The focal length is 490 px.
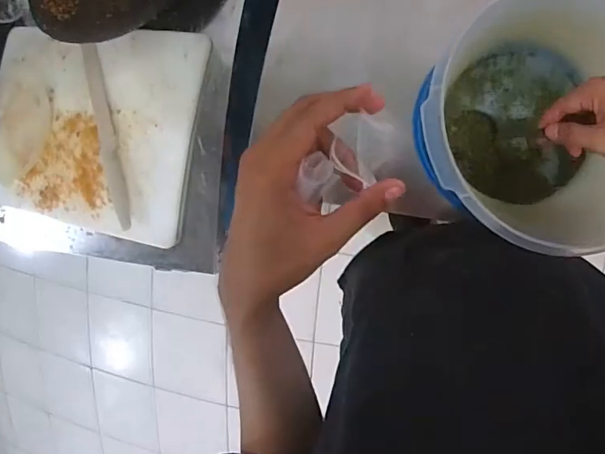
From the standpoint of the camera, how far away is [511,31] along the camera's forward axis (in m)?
0.555

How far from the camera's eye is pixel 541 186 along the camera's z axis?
1.887ft

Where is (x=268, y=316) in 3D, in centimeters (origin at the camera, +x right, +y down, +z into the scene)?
(-2.6, 6.3, 34.9)

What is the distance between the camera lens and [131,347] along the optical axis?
169.6 centimetres

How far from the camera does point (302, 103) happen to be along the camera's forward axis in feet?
0.983

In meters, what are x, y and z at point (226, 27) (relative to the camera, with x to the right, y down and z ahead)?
(-0.125, -0.276, 0.655)

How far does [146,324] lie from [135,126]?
1.170m

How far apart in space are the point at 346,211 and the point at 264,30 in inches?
16.78

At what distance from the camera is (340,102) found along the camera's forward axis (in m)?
0.294

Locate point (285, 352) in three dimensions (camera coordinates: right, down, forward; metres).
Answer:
(-0.016, 0.098, 0.383)

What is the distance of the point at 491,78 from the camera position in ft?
1.875

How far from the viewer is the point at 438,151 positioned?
39.7cm

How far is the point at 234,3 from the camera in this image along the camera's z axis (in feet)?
2.130

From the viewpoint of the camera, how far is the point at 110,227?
70.0 centimetres

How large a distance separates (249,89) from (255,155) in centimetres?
36.9
